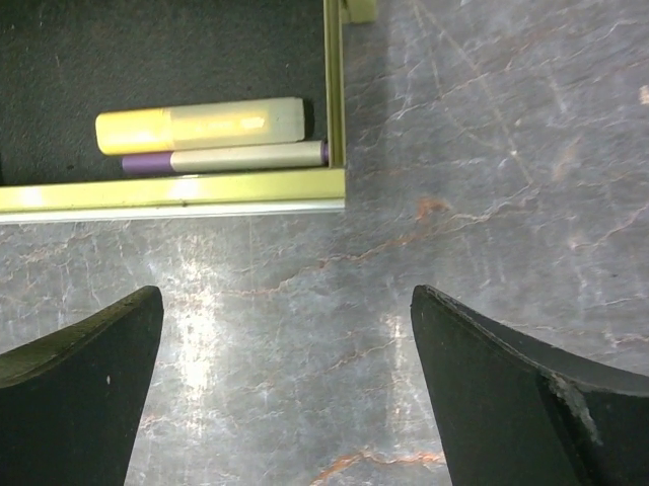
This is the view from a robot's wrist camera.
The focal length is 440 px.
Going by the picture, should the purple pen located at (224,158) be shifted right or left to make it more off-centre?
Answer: left
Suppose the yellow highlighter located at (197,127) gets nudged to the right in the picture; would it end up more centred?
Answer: yes
